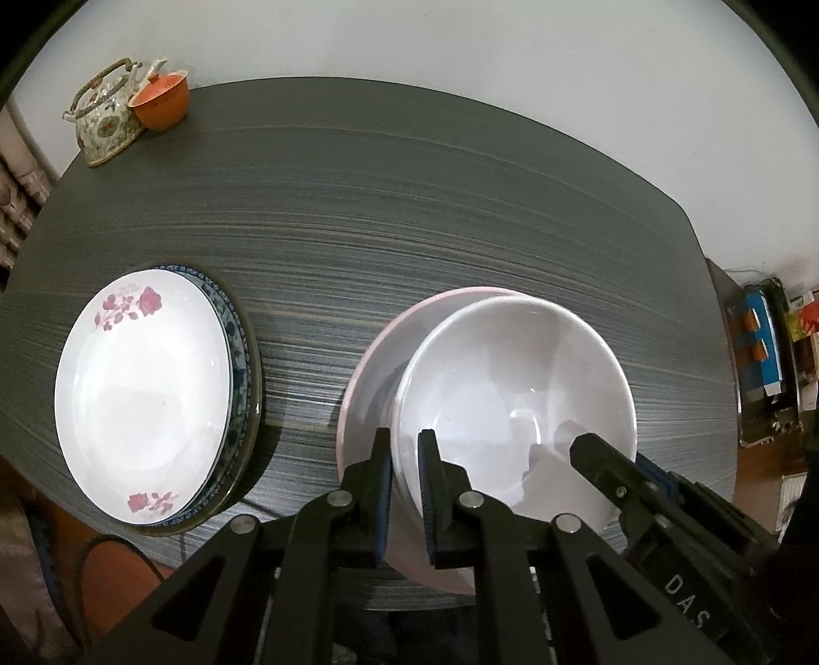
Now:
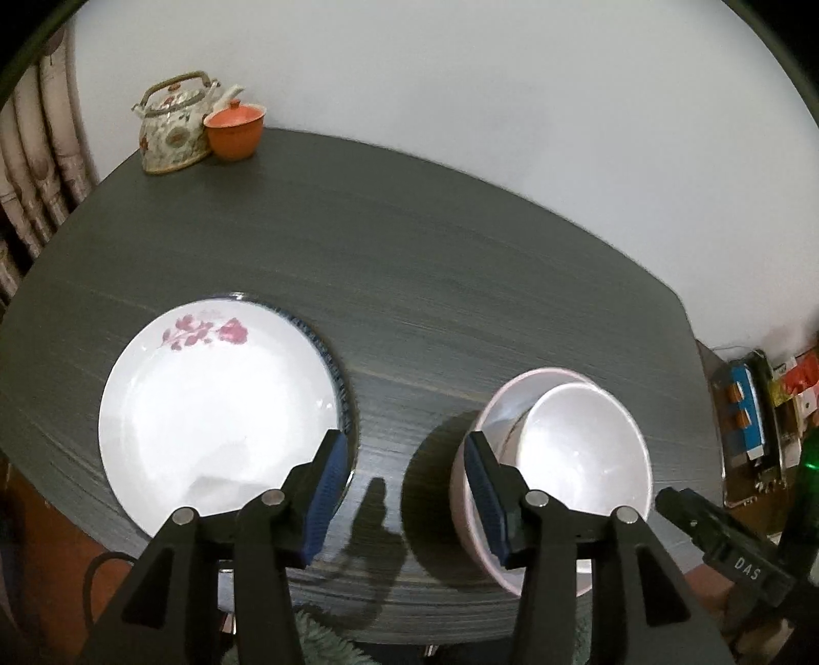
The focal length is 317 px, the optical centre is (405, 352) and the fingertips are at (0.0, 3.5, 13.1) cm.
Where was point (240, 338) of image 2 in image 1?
[156, 305]
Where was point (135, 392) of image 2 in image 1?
[80, 376]
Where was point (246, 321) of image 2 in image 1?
[157, 287]
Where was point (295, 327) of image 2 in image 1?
[198, 283]
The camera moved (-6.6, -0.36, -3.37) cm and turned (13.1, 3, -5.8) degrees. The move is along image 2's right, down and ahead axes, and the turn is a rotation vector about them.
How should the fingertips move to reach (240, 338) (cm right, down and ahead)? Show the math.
Match in image 1: (156, 305)
Lens distortion: too large to triangulate
Depth by eye ≈ 19.3 cm
Right of the camera ≈ -11.2 cm
Down from the camera ≈ -0.9 cm
From the fingertips = (right, down, depth) - fingertips = (-11.2, -0.9, 19.3) - (0.0, 3.5, 13.1) = (-11.2, -4.4, 6.2) cm
Would the fingertips close on that exact spot? no
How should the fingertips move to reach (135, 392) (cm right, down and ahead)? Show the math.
Match in image 1: (80, 376)
Lens distortion: too large to triangulate
Depth by eye ≈ 15.5 cm
Right of the camera ≈ -18.4 cm
Down from the camera ≈ 2.7 cm
From the fingertips = (right, down, depth) - fingertips = (-18.4, 2.7, 15.5) - (0.0, 3.5, 13.1) = (-18.4, -0.8, 2.4) cm
Would the fingertips close on that exact spot? no
